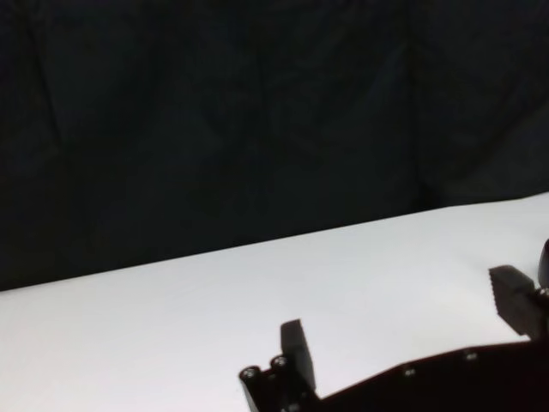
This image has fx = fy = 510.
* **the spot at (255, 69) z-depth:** 515mm
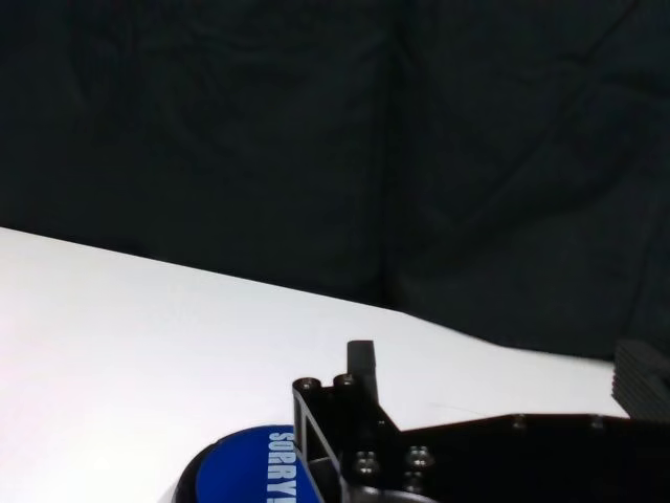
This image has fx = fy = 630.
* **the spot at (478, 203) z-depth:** 413mm
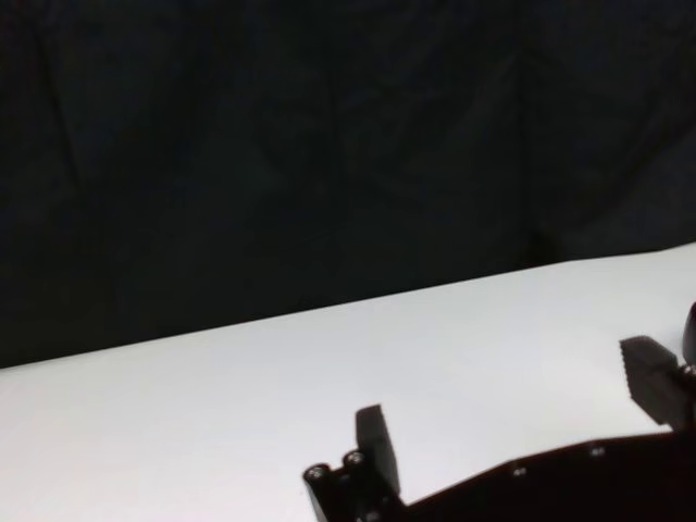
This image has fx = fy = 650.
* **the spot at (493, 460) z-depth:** 333mm
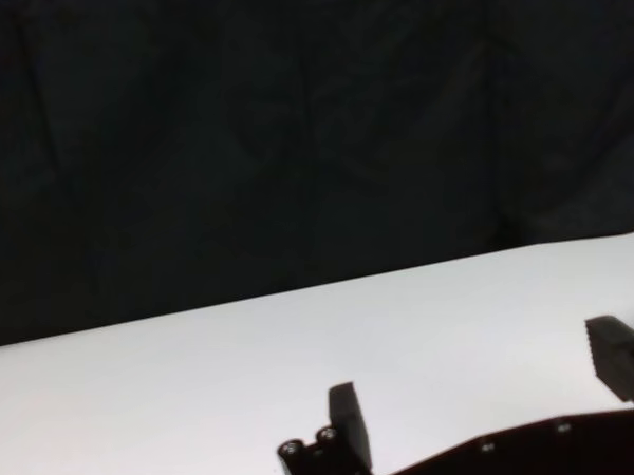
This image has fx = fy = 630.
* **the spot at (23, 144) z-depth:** 510mm
